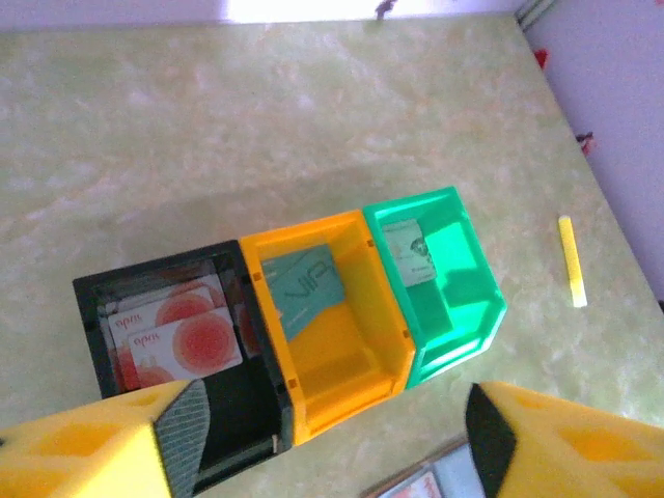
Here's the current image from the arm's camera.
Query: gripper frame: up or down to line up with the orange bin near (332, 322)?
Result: down
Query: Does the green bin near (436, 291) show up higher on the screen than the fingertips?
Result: yes
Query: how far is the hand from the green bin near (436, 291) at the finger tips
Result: about 40.5 cm
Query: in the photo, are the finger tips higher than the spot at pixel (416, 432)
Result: yes
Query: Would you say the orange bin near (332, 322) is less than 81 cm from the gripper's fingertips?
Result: yes
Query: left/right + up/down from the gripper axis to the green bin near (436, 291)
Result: 11.5 cm to the right; 20.5 cm down
